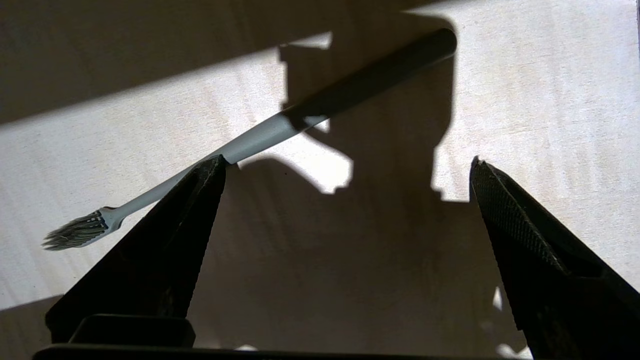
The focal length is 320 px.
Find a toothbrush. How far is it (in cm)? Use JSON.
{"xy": [259, 138], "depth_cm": 12.9}
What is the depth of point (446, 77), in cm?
11.8
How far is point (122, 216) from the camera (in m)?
0.142
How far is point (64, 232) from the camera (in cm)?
14.7
